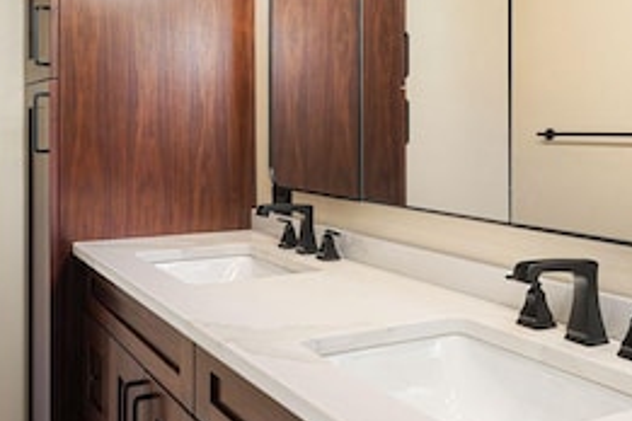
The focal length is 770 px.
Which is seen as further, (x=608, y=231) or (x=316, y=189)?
(x=316, y=189)

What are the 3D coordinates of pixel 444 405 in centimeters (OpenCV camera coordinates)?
(22, 33, 137)

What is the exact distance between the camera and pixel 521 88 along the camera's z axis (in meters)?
1.45

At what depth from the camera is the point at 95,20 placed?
222 cm

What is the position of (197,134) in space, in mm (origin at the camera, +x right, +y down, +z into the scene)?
(-378, -249, 2426)

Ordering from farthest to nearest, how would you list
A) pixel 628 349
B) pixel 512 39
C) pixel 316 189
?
pixel 316 189
pixel 512 39
pixel 628 349

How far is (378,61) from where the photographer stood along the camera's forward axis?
74.1 inches

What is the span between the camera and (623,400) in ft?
3.72

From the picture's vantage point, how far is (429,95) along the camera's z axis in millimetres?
1722

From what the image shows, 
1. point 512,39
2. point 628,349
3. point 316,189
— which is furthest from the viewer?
point 316,189

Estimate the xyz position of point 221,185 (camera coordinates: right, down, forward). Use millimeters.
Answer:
(-305, -90, 2483)

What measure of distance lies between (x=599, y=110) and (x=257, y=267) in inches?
45.8

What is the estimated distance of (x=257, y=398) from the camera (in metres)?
1.21

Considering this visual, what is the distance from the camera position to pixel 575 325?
1.26m

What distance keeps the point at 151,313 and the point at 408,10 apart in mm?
895

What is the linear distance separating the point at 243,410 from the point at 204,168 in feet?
4.27

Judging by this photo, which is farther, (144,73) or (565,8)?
(144,73)

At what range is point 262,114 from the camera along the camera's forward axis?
247 cm

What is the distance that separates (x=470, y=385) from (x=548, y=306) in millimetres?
192

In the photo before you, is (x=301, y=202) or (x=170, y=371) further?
(x=301, y=202)

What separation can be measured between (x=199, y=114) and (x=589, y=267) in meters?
1.48

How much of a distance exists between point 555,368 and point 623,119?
1.37 feet

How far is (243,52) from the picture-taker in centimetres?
246
